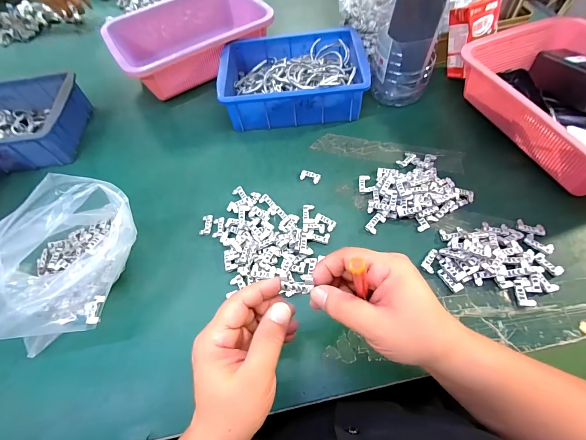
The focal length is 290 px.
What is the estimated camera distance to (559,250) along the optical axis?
1.157ft

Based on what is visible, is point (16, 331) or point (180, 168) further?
point (180, 168)

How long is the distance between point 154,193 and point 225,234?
0.15 meters

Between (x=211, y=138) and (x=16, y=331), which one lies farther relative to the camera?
(x=211, y=138)

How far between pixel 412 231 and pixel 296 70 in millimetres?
317

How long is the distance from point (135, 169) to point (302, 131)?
0.29 meters

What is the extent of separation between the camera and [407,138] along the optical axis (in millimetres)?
483

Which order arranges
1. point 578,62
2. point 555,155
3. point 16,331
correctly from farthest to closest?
1. point 578,62
2. point 555,155
3. point 16,331

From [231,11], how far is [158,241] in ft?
1.86

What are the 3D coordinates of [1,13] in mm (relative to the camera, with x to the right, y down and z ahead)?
(-777, -549, 767)

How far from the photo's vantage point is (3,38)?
2.419ft

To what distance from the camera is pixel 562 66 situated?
17.19 inches

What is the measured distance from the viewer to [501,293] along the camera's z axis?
33.4cm

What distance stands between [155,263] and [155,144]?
0.766 ft

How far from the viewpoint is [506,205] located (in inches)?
15.57

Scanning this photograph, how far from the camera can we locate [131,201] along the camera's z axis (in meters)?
0.45

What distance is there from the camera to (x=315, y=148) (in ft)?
1.58

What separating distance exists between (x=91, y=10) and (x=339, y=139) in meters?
0.78

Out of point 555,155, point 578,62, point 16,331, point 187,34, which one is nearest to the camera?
point 16,331

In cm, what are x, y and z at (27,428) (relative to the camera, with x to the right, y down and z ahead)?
(-27.9, 21.8, 30.2)

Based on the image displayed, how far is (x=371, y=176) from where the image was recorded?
43.5 centimetres

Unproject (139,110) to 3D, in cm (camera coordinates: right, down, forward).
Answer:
(-30.2, -21.4, 56.5)
